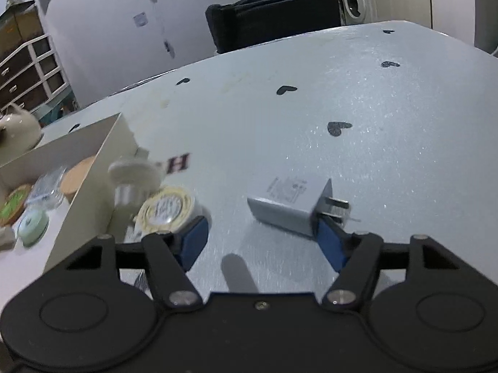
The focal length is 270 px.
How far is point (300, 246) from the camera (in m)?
0.16
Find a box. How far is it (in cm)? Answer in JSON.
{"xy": [62, 236], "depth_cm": 14.5}
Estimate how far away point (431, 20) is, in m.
1.47
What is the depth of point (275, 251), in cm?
16.4
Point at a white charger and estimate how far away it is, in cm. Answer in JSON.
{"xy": [286, 200], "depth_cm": 16.4}
